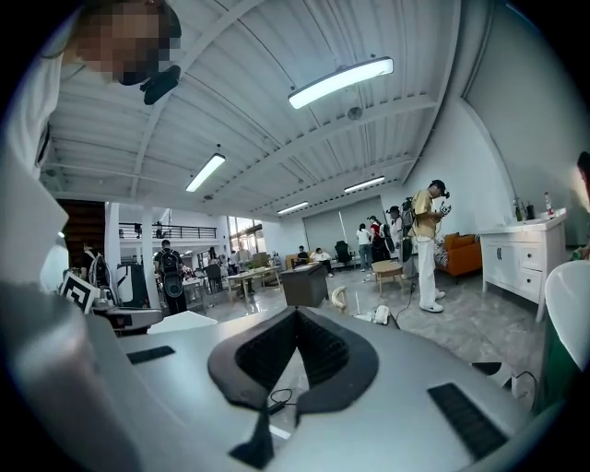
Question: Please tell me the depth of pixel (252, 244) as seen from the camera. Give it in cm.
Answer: 466.3 centimeters

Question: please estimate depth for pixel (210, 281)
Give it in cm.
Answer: 382.7 centimeters

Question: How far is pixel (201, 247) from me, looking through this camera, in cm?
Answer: 438.4 centimeters

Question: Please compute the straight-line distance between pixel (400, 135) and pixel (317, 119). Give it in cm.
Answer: 193.6 centimeters

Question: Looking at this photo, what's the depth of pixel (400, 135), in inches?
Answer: 84.6 inches

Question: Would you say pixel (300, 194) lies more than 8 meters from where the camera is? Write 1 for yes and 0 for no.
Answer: 0

